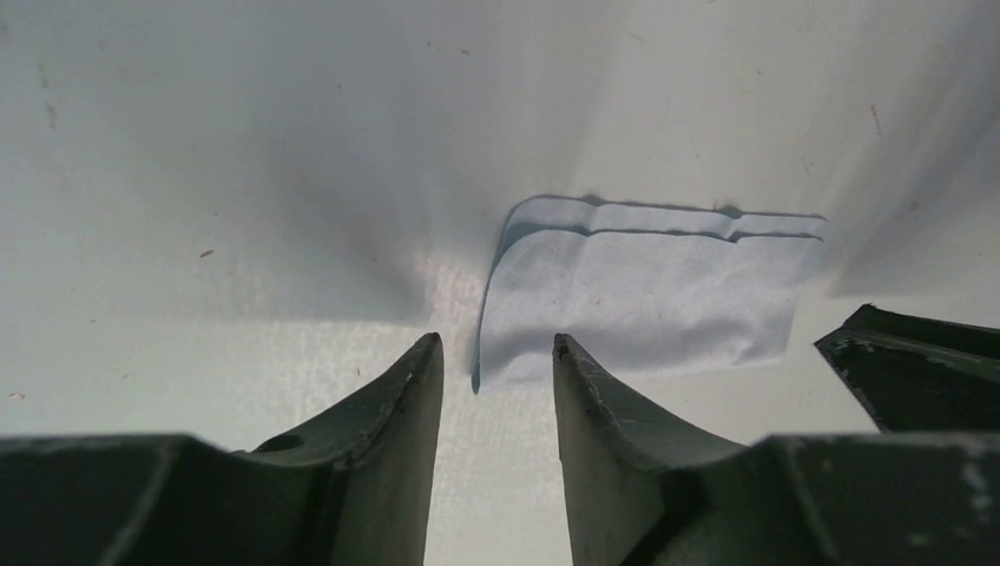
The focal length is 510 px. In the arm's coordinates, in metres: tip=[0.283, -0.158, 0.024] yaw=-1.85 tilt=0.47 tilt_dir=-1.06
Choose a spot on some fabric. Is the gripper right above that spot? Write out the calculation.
Fabric: at (668, 283)
Spot straight below the gripper: (480, 314)
Offset right in the picture ≈ 0.070 m
Offset up in the picture ≈ -0.003 m
Picture right, in the arm's axes = (cos(yaw), sin(yaw)) = (cos(-1.85), sin(-1.85)) = (-0.276, -0.961)
Picture up, in the arm's axes = (-sin(yaw), cos(yaw)) = (0.961, -0.276)
Move = offset right × picture right + offset up × picture up = 0.070 × (-0.276, -0.961) + (-0.003) × (0.961, -0.276) = (-0.022, -0.066) m
New position = tip + move = (0.283, -0.158) + (-0.022, -0.066) = (0.261, -0.224) m
Distance to move = √((-0.022)² + (-0.066)²) = 0.070 m
Lined up (within 0.02 m)? 0.070 ≥ 0.02, so no
